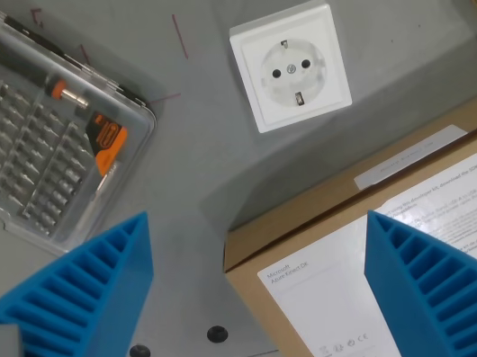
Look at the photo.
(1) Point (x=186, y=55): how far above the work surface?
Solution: about 0.0 cm
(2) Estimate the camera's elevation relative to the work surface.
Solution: about 38.4 cm
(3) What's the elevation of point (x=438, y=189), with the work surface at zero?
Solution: about 6.2 cm
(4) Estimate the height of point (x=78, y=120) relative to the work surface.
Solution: about 1.9 cm
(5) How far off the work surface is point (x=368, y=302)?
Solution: about 6.3 cm
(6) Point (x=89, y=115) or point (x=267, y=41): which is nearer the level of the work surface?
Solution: point (x=89, y=115)
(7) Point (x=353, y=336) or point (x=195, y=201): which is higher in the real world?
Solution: point (x=353, y=336)
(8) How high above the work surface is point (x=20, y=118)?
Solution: about 1.8 cm
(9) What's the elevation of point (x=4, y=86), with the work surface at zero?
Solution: about 1.8 cm
